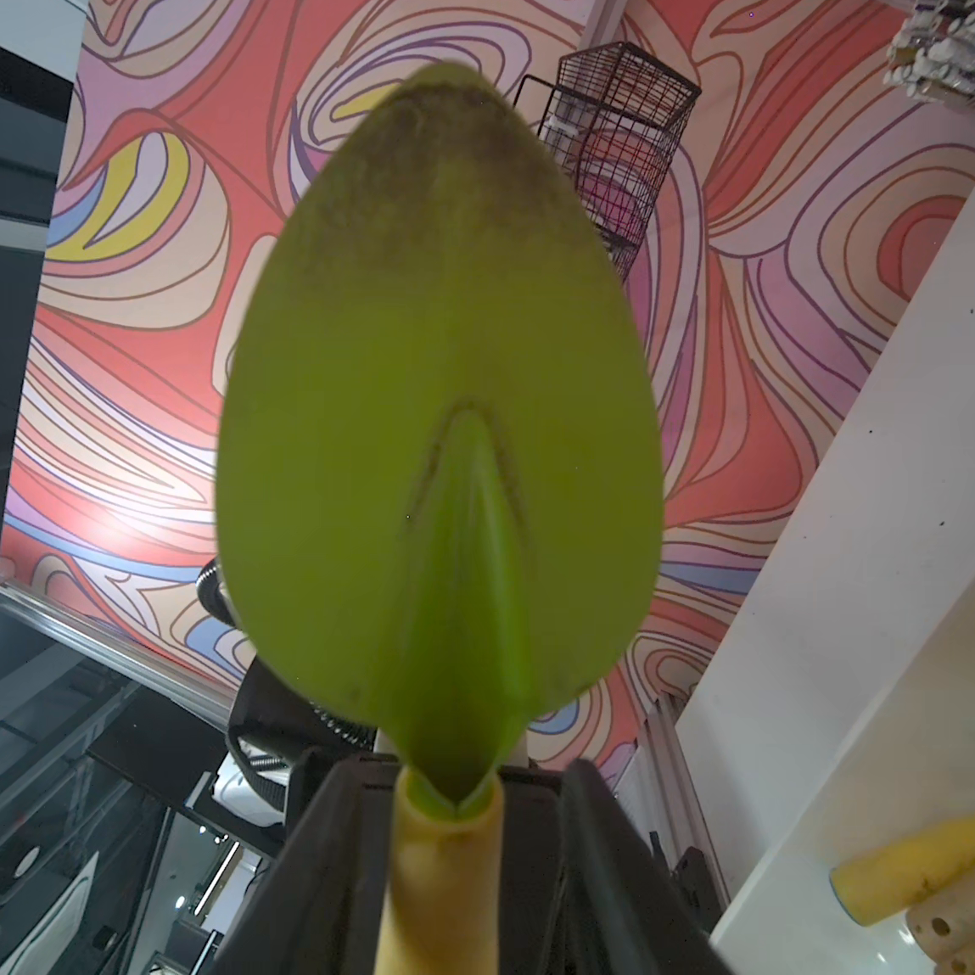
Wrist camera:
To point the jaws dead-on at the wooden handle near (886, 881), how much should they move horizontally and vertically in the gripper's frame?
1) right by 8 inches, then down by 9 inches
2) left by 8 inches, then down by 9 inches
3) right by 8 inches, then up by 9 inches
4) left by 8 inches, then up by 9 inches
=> 1)
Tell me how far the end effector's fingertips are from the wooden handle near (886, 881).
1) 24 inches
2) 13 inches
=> 2)
